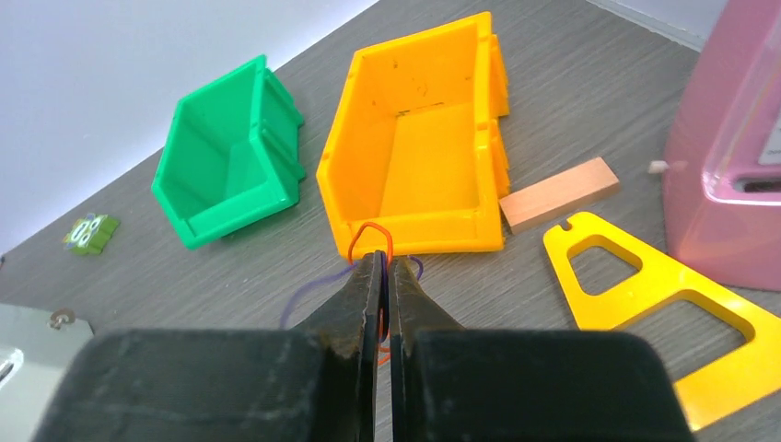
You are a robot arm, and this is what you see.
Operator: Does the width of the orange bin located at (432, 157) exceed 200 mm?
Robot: no
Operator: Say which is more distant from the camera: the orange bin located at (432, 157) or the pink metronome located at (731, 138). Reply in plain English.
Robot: The orange bin lies farther out.
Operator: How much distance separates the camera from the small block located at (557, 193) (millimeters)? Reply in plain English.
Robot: The camera is 273 mm from the small block located at (557, 193).
